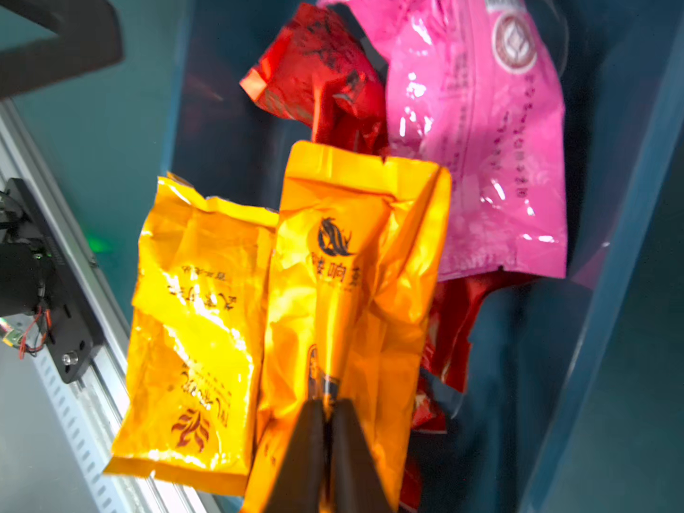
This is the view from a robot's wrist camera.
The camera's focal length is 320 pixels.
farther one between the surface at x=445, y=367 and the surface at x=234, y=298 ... surface at x=445, y=367
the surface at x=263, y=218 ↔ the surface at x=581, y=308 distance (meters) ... 0.106
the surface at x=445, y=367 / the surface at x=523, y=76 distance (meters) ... 0.096
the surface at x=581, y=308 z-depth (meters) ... 0.108
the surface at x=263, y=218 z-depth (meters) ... 0.113
